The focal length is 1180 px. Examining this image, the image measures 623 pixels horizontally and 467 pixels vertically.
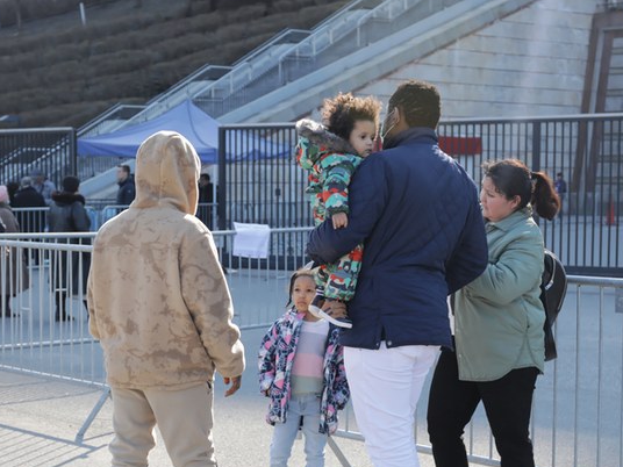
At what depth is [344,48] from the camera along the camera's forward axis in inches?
1248

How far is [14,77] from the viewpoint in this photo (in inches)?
1862

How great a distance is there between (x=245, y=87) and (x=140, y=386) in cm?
2676

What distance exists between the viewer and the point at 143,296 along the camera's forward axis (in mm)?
4425

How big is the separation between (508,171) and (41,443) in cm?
357

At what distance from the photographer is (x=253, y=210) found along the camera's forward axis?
1897 cm

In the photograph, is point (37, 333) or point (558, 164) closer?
point (37, 333)

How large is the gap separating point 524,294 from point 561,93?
108ft

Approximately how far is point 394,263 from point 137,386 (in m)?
1.08

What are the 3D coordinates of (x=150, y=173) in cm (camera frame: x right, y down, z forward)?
(-62, -23, 453)

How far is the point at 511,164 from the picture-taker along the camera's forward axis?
5044 millimetres

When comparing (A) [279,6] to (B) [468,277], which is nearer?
(B) [468,277]

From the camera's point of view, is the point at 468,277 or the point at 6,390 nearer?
the point at 468,277

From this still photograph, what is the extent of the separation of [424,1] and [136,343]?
3017 centimetres

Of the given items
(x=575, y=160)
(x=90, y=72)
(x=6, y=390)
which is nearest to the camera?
(x=6, y=390)

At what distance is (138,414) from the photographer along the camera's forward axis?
14.9 feet

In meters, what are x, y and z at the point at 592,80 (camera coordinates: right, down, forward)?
(8.77, -4.77, 37.60)

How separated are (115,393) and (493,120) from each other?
42.3 ft

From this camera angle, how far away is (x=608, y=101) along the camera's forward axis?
37.3 m

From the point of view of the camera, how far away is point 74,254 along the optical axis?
984 cm

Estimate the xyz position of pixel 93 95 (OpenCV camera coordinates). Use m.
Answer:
(-7.92, -5.01, 42.73)

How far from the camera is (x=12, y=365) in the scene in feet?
28.5

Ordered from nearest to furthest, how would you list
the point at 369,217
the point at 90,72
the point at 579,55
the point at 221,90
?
the point at 369,217 → the point at 221,90 → the point at 579,55 → the point at 90,72
